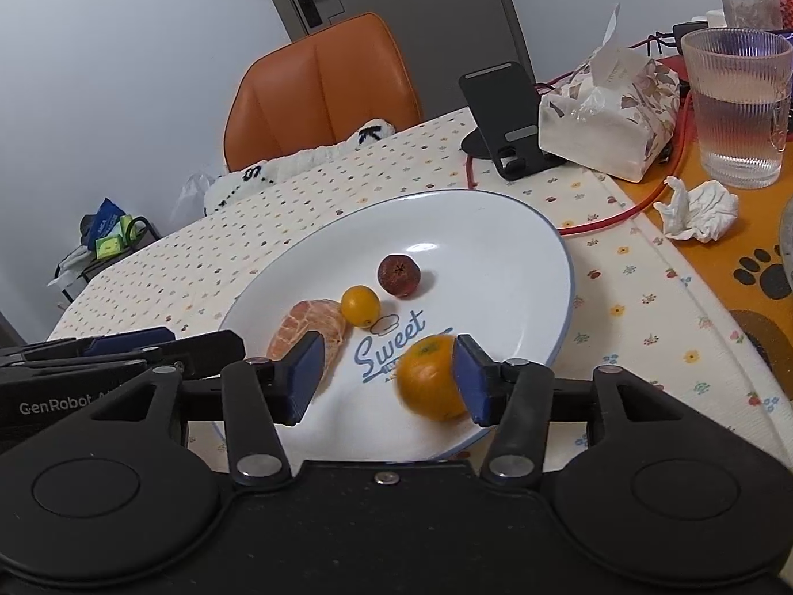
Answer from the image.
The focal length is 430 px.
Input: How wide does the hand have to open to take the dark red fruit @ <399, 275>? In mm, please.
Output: Approximately 28 millimeters.
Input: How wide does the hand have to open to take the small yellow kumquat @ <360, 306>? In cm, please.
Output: Approximately 2.5 centimeters.
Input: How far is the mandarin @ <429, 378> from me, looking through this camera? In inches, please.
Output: Approximately 6.6 inches.
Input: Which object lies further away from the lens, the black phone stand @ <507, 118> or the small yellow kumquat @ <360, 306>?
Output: The black phone stand.
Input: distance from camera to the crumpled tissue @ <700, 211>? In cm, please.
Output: Approximately 20.7 centimeters.
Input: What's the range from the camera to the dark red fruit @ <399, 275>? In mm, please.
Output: Approximately 255 millimeters.
